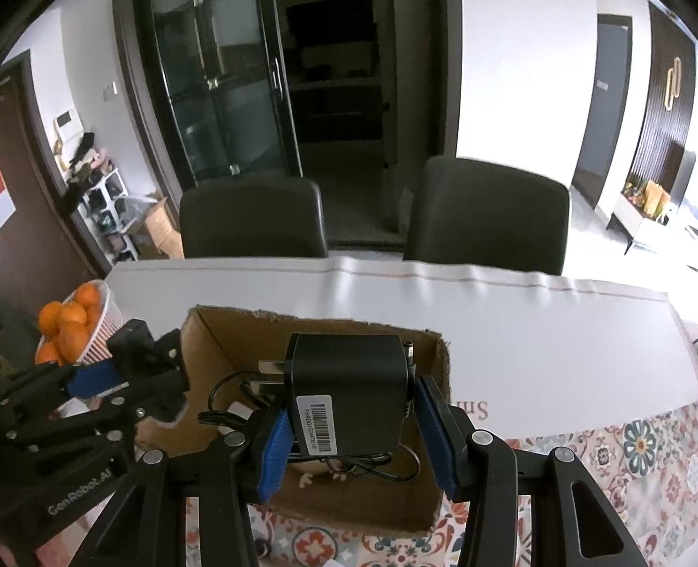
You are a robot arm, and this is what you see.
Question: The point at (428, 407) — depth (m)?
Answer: 0.088 m

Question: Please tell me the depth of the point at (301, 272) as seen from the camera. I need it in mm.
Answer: 502 mm

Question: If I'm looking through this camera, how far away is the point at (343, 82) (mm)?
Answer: 2400 mm

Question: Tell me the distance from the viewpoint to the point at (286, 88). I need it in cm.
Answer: 107.2 cm

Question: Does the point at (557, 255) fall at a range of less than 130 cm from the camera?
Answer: Yep

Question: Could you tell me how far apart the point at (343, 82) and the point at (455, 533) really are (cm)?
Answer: 317.7 cm

